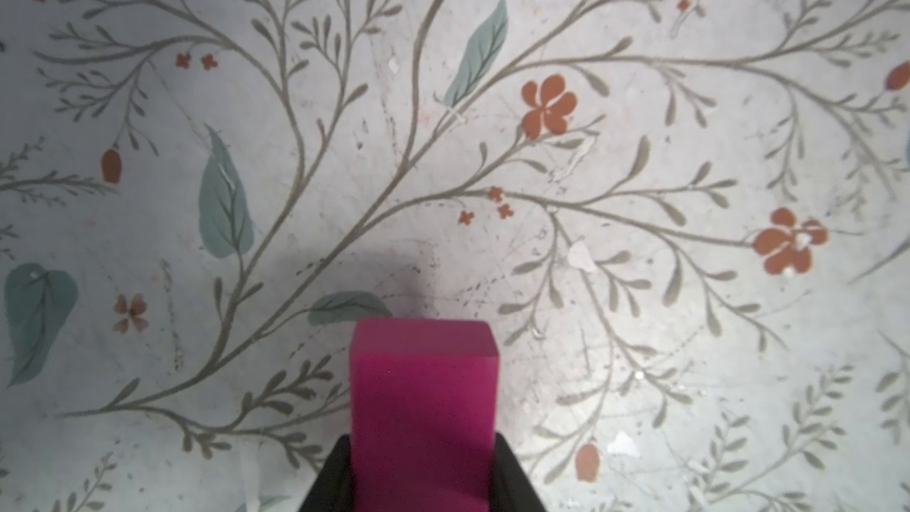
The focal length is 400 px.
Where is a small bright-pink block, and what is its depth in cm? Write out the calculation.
Pixel: (423, 365)
Edges: (352, 451), (493, 451)
Size in the image = 493 - 352 = 141 px
Real size: about 2.8 cm
Distance from the camera = focal length * real size / size in the image = 400 * 2.8 / 141 = 7.9 cm
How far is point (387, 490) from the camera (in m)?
0.079
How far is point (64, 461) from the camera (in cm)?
11.3
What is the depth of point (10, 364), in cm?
11.1
